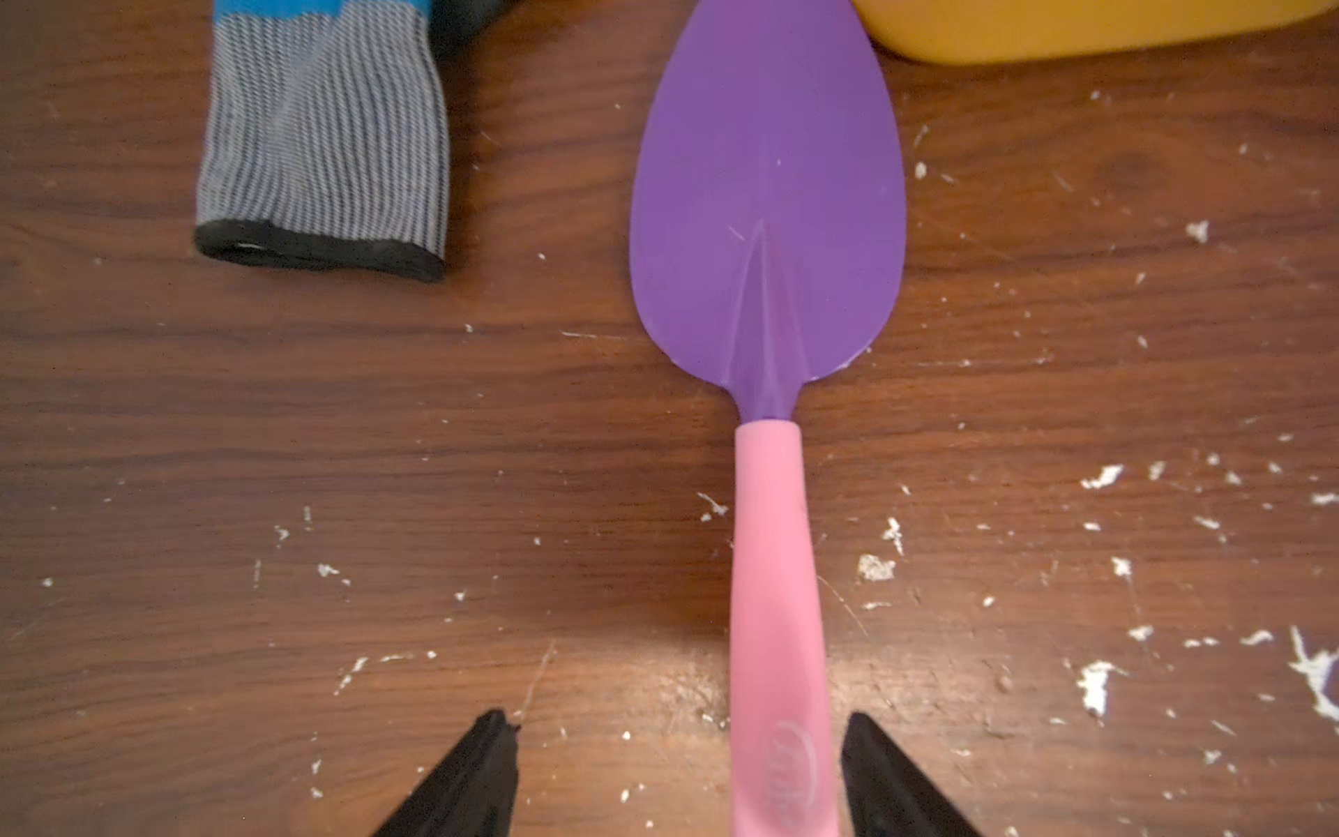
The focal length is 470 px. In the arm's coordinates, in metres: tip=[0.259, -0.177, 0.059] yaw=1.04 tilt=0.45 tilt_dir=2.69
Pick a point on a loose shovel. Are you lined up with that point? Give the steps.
Loose shovel: pixel (766, 216)
Going straight down, the gripper lands at: (676, 632)
Gap right in the picture ~ 0.025 m
Gap up in the picture ~ 0.109 m
Picture right, in the arm's axes = (cos(yaw), sin(yaw)) = (cos(1.04), sin(1.04)) = (0.506, 0.862)
Picture up, in the arm's axes = (-sin(yaw), cos(yaw)) = (-0.862, 0.506)
Move = gap right * picture right + gap up * picture up = 0.025 * (0.506, 0.862) + 0.109 * (-0.862, 0.506) = (-0.081, 0.077) m
Target = tip + move = (0.259, -0.177) + (-0.081, 0.077) = (0.178, -0.100) m
Length of the move = sqrt((-0.081)**2 + 0.077**2) = 0.112 m
Lined up (within 0.02 m)? 0.112 >= 0.02, so no
